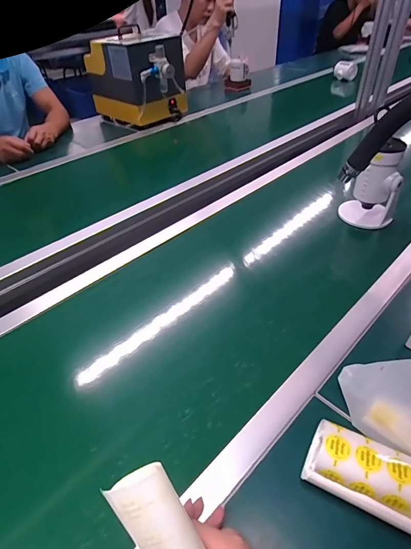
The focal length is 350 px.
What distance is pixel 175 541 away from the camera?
0.274 metres

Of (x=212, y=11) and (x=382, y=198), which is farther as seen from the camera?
(x=212, y=11)

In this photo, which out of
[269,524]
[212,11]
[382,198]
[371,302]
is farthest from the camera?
[212,11]

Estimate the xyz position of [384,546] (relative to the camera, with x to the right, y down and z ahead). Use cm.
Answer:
(18.7, 28.4, 36.6)

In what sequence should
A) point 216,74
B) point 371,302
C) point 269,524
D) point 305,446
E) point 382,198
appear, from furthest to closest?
1. point 216,74
2. point 382,198
3. point 371,302
4. point 305,446
5. point 269,524

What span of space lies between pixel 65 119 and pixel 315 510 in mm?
1542

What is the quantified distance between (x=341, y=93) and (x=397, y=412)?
201.4 centimetres

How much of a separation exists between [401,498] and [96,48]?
1.562m

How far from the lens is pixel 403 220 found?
122.2 centimetres

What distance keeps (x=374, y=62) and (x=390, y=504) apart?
1.547 m

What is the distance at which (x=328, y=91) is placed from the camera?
6.661ft

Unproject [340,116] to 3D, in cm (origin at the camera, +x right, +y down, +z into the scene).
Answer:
(58.1, -68.3, 151.0)

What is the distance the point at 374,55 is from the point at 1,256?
69.29 inches

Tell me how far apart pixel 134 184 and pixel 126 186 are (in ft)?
0.121

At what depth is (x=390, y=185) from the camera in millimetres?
774

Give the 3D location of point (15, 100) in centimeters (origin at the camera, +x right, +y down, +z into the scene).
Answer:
(-78.2, -71.5, 144.0)

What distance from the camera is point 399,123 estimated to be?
1.522 ft

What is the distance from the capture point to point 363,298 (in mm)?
644

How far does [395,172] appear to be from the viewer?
761mm

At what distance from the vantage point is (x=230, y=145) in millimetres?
2007

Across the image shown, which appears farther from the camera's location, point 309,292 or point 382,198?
point 382,198

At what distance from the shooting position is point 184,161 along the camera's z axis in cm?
159.1

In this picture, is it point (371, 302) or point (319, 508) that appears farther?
point (371, 302)
